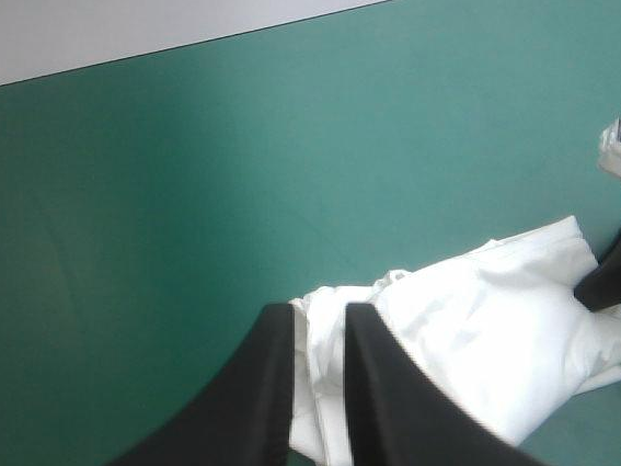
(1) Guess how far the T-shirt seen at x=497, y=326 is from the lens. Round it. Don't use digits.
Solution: Forty-five centimetres.
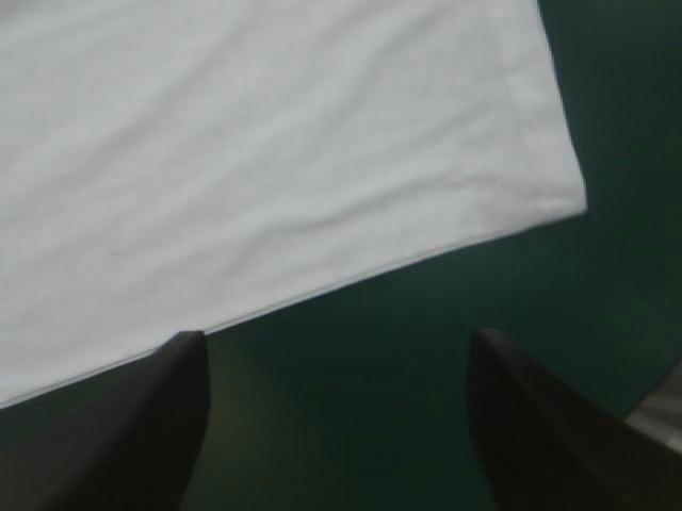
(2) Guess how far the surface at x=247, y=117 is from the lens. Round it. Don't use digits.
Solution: Twenty-five centimetres.
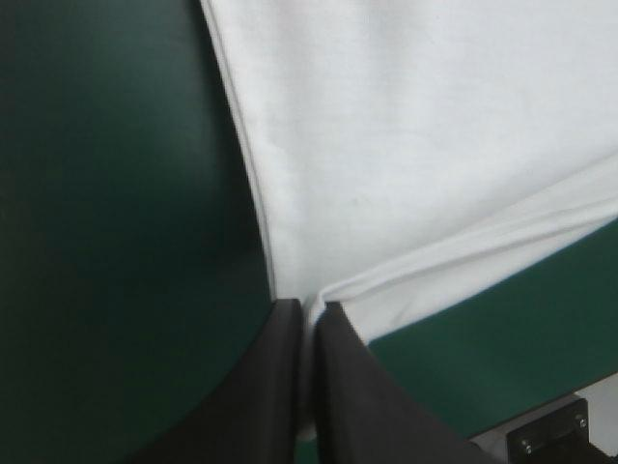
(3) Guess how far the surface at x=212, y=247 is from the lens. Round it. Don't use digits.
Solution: Seventeen centimetres.
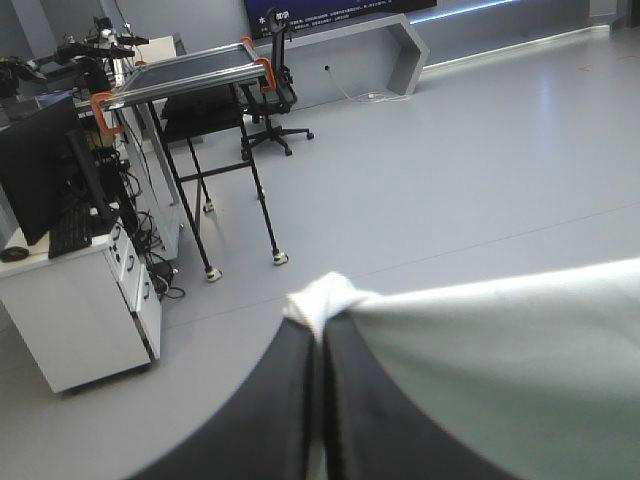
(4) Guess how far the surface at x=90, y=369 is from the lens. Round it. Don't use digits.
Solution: Two hundred centimetres.
